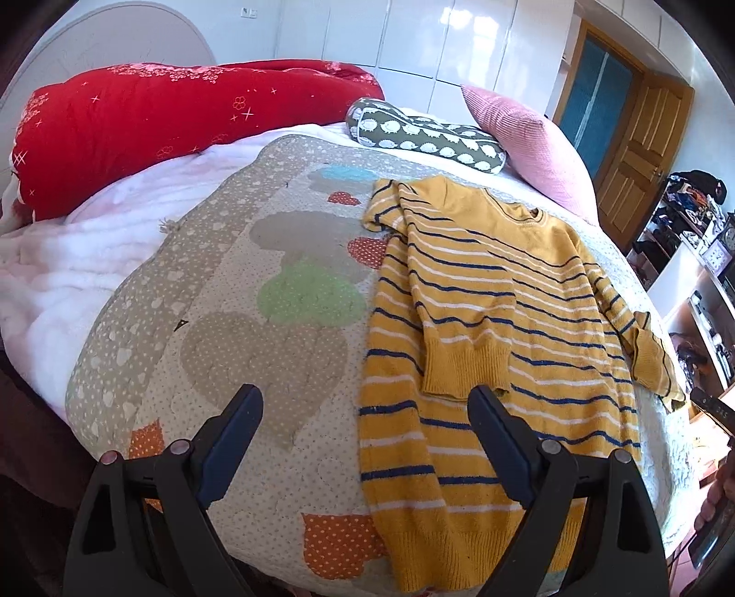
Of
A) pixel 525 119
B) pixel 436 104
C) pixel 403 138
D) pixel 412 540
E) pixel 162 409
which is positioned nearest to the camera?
pixel 412 540

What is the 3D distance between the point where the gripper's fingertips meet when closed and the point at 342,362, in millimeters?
79

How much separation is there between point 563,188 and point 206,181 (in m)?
0.773

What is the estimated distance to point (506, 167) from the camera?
723 mm

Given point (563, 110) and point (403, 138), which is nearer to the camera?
point (403, 138)

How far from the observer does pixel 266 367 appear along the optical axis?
189 mm

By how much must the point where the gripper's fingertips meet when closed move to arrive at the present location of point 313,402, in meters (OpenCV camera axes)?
(-0.034, 0.028, 0.049)

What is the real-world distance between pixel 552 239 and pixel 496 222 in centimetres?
11.8

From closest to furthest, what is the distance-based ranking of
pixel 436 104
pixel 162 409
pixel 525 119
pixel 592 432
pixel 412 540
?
pixel 412 540 → pixel 162 409 → pixel 592 432 → pixel 525 119 → pixel 436 104

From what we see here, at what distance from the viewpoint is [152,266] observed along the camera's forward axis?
23.2 centimetres

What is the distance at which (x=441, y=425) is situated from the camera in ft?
0.569

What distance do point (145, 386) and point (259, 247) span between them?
0.182 metres

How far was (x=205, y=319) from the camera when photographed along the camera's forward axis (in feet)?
0.663

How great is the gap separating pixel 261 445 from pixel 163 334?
0.120 metres

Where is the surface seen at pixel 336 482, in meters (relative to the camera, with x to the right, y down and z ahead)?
(-0.017, 0.105, 0.147)

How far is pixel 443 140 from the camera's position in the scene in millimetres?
567

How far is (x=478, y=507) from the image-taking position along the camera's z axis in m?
0.133

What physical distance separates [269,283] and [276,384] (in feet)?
0.338

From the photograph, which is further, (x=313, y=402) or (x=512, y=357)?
(x=512, y=357)

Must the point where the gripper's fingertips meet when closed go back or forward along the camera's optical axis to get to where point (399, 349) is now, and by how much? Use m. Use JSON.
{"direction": "forward", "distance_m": 0.071}

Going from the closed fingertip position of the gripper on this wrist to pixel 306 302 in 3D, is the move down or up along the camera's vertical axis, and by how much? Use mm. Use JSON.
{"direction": "up", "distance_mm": 40}

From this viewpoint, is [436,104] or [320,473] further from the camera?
[436,104]

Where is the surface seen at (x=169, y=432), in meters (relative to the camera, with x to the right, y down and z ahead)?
(-0.130, 0.082, 0.140)

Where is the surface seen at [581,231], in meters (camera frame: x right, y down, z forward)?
(0.502, -0.179, 0.496)

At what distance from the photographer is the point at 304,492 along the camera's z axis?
141 millimetres

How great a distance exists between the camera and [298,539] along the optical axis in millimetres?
123

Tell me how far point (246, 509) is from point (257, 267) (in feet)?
0.692
